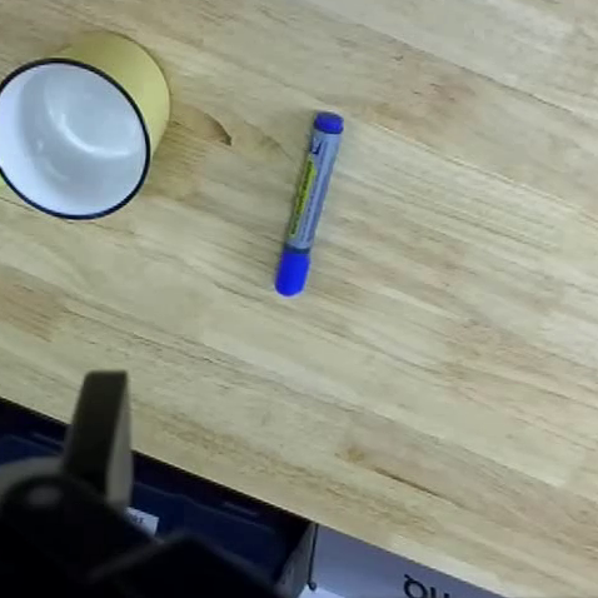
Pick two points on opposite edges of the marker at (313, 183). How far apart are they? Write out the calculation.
True span ≈ 13.0 cm
Opposite edges: (286, 296), (331, 112)
Span in the image = √((331 - 286)² + (296 - 112)²) = 189 px
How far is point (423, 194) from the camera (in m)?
0.589
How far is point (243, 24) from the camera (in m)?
0.557
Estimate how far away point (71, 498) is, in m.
0.115
